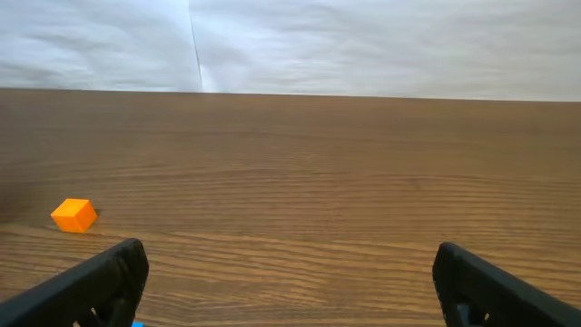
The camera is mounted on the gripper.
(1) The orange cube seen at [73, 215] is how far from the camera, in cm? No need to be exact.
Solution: 31 cm
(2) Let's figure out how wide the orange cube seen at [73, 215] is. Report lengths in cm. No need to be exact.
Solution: 4 cm
